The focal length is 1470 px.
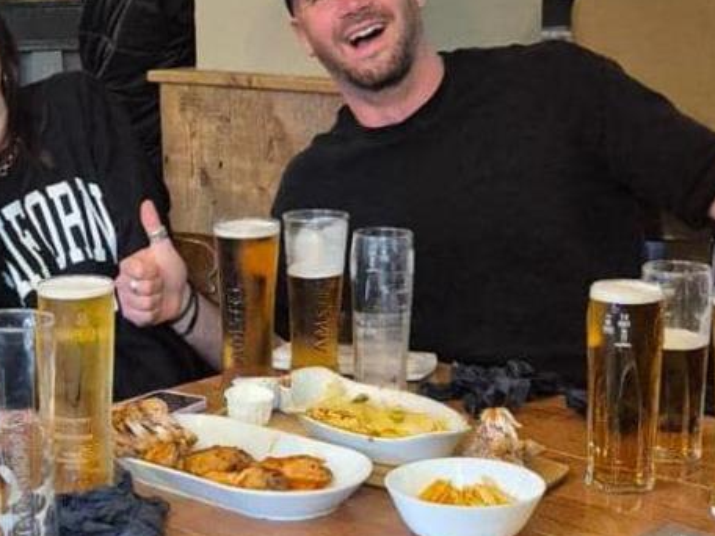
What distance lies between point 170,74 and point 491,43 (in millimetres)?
822

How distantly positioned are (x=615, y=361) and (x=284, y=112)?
202 cm

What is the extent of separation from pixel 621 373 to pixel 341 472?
0.29m

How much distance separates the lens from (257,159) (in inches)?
137

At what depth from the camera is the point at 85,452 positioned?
4.85 ft

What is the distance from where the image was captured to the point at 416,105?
233 cm

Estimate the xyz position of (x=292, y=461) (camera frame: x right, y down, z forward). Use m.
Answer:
(-0.07, 0.20, 1.49)

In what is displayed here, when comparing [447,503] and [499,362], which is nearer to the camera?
[447,503]

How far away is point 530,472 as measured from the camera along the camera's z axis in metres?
1.41

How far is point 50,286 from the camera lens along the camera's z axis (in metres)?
1.49

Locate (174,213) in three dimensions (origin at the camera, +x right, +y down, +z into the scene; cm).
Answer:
(-47, -14, 375)

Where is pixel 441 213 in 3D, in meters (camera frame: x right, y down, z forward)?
(0.13, -0.08, 2.26)

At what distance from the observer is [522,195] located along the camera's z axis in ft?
7.39

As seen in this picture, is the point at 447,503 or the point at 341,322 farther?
the point at 341,322

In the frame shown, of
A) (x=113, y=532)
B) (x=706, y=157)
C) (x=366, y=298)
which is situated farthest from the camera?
(x=706, y=157)

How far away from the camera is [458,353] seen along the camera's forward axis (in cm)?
220

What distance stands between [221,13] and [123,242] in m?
1.33

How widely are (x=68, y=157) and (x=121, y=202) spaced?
0.36 feet

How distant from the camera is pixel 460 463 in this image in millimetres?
1450

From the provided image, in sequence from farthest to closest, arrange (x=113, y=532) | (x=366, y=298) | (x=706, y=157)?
(x=706, y=157) > (x=366, y=298) > (x=113, y=532)

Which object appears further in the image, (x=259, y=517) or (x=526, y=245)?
(x=526, y=245)

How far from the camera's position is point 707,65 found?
9.26 ft

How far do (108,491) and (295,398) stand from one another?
36 centimetres
